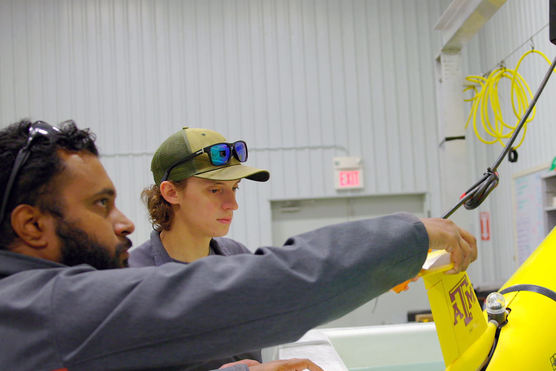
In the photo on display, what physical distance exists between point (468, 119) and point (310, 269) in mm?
2178

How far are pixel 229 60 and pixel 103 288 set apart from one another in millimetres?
5699

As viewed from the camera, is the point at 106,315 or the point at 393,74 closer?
the point at 106,315

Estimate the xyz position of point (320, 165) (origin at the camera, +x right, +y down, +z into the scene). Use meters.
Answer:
(0.49, -0.23, 5.96)

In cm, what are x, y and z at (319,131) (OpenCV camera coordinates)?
(49, -61, 599)

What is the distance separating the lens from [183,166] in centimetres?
139

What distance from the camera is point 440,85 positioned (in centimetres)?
249

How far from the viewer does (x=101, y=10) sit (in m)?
6.16

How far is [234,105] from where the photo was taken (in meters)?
6.00

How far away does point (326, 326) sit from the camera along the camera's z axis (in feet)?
18.8

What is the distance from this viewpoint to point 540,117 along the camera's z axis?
4.55 meters

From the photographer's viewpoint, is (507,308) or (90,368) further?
(507,308)

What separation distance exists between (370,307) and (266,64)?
9.88 ft

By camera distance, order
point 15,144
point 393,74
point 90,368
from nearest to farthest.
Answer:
point 90,368 < point 15,144 < point 393,74

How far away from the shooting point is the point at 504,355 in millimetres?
1132

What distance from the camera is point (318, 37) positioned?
6129 mm

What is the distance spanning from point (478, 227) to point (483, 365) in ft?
16.4

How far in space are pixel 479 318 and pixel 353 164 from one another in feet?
15.7

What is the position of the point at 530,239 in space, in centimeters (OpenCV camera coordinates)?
(235, 50, 462)

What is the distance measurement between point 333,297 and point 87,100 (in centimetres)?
590

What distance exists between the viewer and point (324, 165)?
19.5 ft

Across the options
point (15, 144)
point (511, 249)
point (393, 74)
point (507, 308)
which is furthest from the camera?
point (393, 74)

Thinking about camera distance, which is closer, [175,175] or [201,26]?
[175,175]
